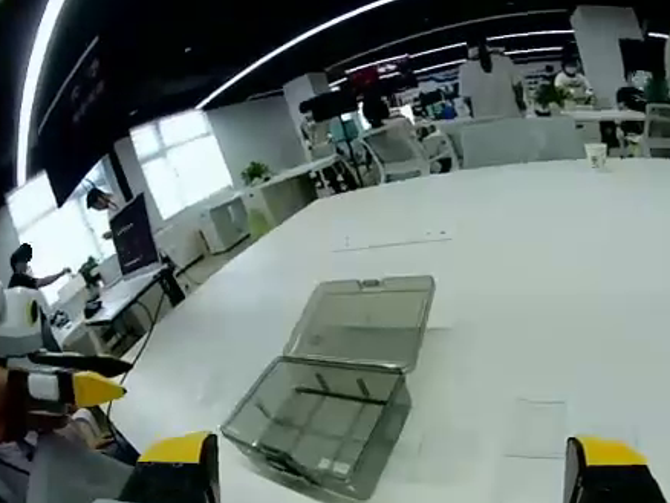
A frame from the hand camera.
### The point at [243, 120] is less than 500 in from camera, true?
Yep

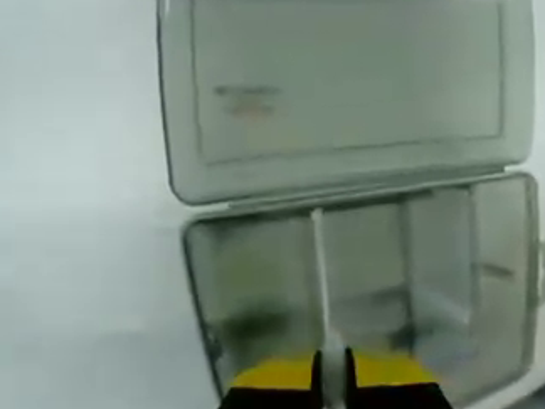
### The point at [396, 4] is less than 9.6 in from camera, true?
Yep

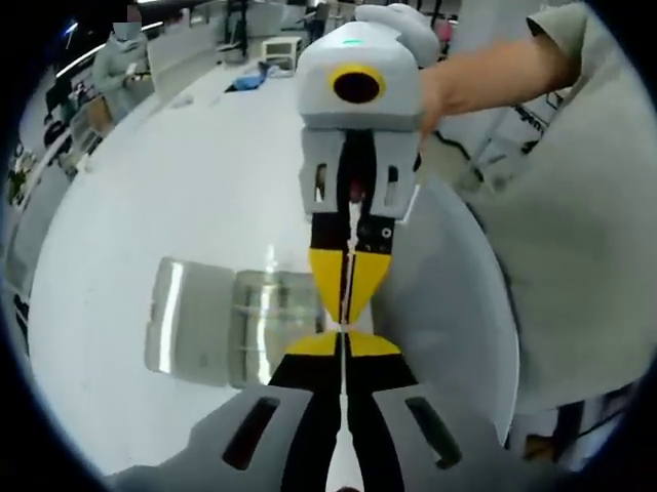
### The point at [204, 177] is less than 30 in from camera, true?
Yep

